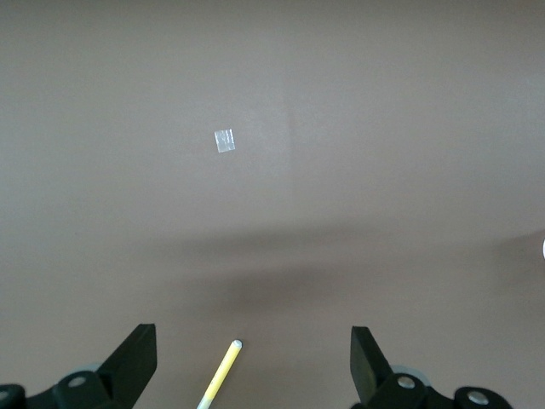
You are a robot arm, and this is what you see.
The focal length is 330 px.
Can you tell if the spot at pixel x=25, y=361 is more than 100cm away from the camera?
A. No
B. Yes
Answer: A
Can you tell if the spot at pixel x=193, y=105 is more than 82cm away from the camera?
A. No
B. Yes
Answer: A
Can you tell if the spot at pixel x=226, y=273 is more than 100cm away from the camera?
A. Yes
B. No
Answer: B
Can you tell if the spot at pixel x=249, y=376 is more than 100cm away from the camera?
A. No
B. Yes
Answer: A
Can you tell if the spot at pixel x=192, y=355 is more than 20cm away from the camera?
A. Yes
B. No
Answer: A
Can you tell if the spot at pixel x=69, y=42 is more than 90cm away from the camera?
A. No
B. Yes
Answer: A
